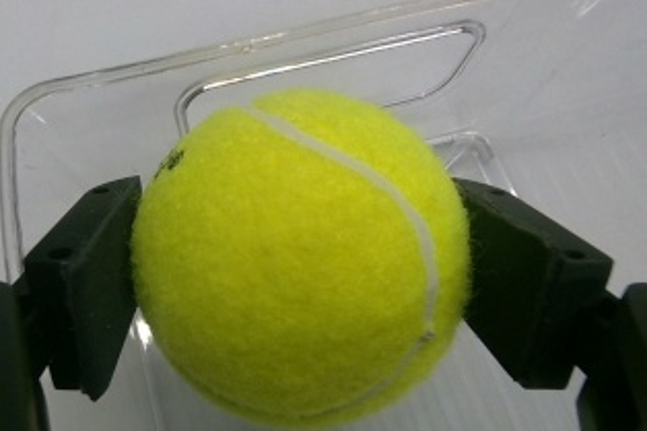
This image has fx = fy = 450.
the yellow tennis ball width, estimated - 66 millimeters.
